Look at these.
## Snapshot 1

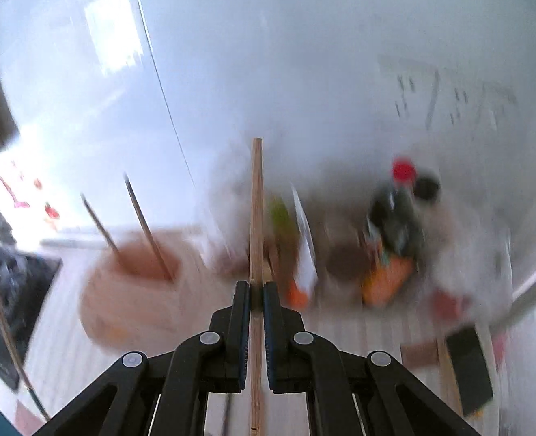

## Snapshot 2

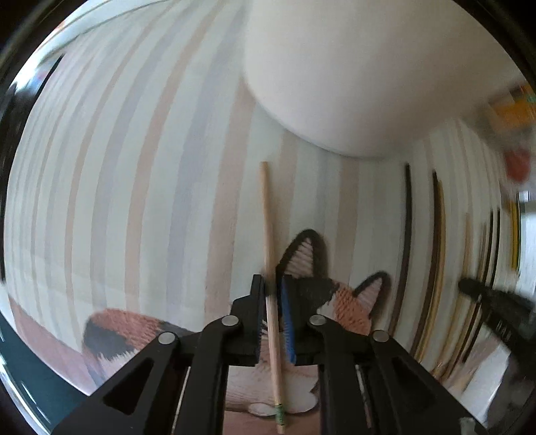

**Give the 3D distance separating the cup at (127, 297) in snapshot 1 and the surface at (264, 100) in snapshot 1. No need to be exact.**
255 mm

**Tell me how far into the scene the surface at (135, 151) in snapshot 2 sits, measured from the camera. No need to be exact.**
123 mm

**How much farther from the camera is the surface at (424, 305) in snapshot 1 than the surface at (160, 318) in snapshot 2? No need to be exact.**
202 mm

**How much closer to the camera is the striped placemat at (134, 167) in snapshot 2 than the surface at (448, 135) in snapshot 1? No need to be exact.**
136 mm

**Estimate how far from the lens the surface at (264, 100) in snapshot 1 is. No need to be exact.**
266 mm

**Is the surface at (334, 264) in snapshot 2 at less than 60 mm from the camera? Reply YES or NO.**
NO

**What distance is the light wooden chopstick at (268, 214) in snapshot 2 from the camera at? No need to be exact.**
134 mm

